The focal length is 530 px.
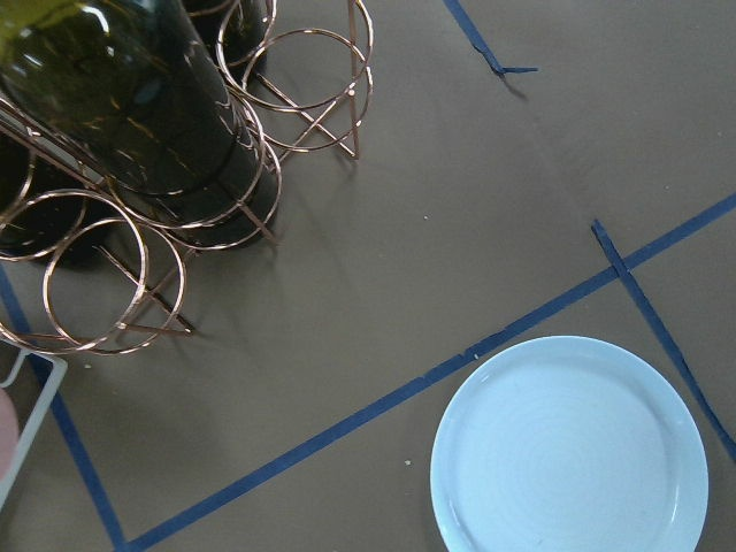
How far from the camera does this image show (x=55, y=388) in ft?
1.227

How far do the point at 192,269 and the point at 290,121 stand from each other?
134 mm

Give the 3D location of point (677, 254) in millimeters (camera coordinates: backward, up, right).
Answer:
(-398, 18, 230)

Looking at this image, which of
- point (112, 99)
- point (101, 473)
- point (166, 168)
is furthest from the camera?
point (101, 473)

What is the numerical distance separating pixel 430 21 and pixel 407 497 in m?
0.361

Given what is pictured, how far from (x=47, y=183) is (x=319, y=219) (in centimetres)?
17.5

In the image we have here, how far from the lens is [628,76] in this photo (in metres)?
0.419

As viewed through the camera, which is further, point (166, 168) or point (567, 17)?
point (567, 17)

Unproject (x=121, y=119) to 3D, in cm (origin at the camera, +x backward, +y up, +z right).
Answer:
(-21.5, 6.4, -9.9)

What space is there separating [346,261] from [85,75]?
0.225m

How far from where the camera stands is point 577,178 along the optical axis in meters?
0.406

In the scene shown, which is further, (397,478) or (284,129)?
(284,129)

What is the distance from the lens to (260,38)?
41.4 centimetres

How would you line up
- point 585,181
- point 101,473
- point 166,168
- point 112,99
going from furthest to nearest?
1. point 585,181
2. point 101,473
3. point 166,168
4. point 112,99

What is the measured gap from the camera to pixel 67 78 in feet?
0.642

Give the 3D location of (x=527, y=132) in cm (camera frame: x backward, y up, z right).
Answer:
(-41.1, 11.2, 12.2)

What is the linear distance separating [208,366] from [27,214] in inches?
5.88

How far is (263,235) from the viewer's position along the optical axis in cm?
39.0

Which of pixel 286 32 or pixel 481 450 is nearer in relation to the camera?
pixel 481 450

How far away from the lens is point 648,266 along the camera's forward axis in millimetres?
396

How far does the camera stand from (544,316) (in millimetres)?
391

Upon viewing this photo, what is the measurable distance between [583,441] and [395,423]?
132mm

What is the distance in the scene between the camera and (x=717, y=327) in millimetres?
390
